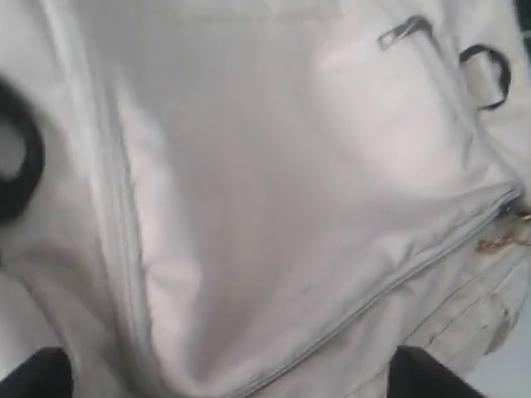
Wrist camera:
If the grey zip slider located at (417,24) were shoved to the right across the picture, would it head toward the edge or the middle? the edge
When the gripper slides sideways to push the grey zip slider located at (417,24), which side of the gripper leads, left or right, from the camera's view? right
